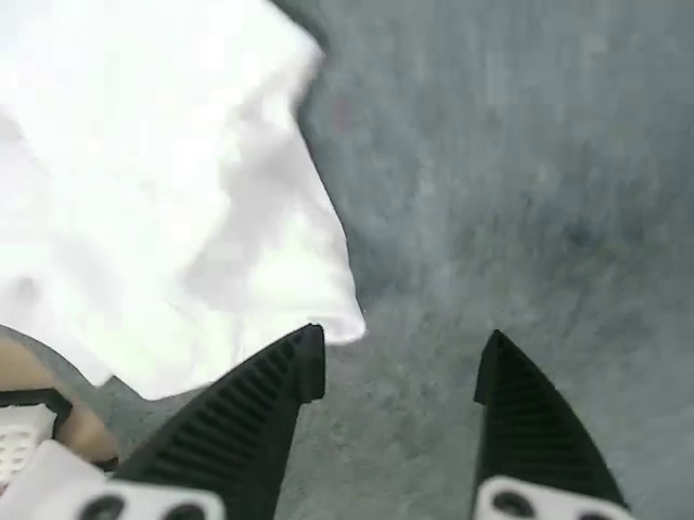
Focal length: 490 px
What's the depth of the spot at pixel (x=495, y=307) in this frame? Approx. 8.8 inches
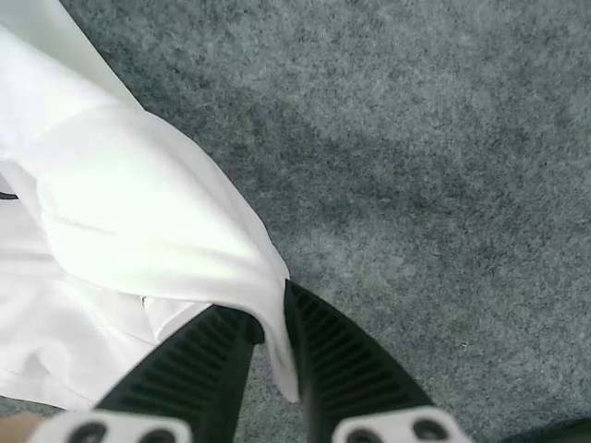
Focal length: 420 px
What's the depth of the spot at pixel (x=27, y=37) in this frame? Approx. 6.7 inches
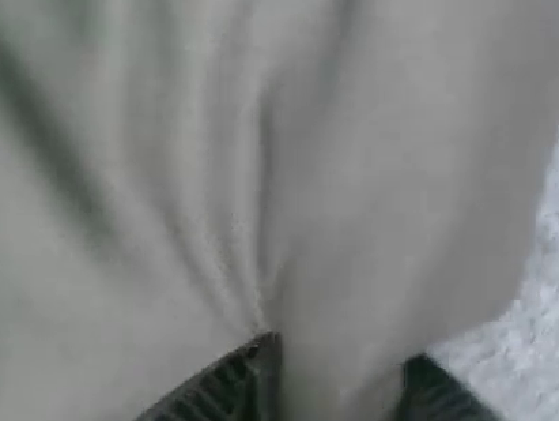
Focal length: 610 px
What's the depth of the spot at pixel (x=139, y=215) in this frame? Approx. 5.5 inches
